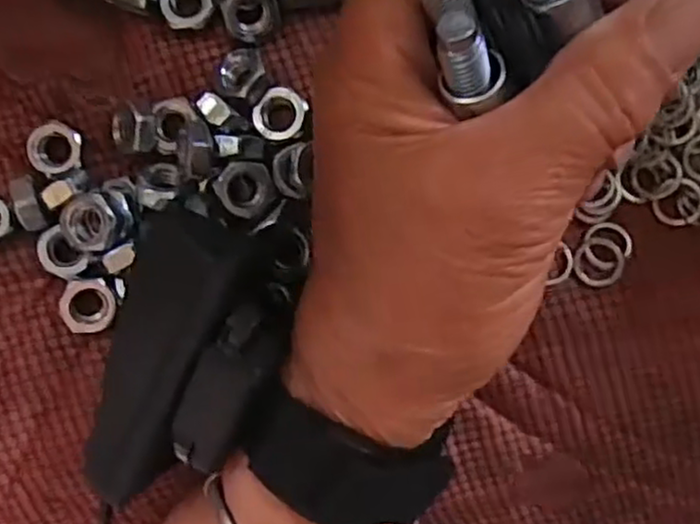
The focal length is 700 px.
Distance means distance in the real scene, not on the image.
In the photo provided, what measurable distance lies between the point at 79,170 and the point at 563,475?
0.180 m

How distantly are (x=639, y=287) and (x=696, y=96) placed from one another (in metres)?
0.058

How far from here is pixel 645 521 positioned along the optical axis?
0.248 metres

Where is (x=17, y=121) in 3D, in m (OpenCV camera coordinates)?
(-0.102, -0.043, 0.215)

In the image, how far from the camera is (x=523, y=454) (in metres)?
0.224

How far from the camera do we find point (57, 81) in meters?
0.215

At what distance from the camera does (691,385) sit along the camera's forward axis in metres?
0.211

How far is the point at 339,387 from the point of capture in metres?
0.160

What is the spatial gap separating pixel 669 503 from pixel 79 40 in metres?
0.246

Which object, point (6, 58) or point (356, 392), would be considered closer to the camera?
point (356, 392)

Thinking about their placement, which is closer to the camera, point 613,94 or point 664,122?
point 613,94

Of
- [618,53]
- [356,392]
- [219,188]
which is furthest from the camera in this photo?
[219,188]

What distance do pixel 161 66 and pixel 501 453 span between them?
6.30 inches

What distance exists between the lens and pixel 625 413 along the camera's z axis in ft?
0.707

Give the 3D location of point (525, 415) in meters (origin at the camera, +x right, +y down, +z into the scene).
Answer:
(0.055, 0.048, 0.220)

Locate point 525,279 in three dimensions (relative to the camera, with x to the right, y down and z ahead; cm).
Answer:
(3.6, 0.4, 14.2)

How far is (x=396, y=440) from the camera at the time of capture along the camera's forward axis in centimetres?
16.6

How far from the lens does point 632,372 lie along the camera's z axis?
21.1 centimetres

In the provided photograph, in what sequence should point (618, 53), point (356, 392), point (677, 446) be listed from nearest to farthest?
point (618, 53) < point (356, 392) < point (677, 446)

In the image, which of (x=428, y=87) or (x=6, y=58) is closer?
(x=428, y=87)

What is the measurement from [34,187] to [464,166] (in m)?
0.131

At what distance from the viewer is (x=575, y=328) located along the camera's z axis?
0.688ft

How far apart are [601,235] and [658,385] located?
0.158 feet
